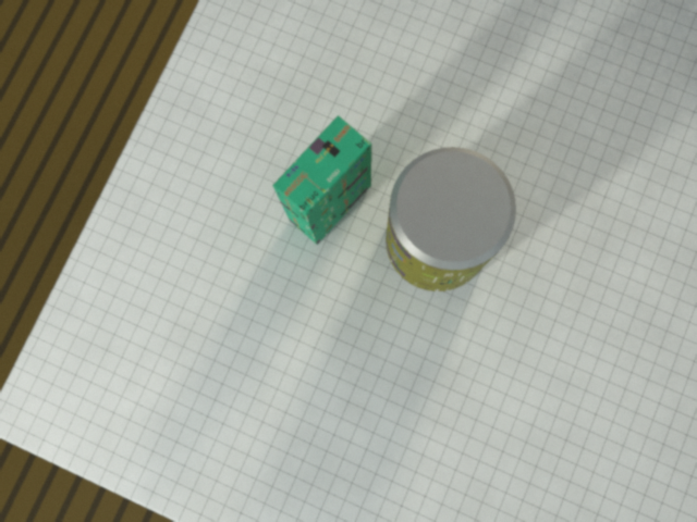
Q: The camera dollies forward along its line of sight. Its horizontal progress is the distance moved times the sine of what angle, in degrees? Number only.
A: 10
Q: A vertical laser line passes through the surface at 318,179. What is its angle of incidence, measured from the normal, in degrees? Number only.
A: 0
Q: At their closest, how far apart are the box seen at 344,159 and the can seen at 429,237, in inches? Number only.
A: 1.0
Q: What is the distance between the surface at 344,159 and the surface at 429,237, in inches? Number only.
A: 2.8
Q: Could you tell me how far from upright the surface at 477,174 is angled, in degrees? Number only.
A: 90
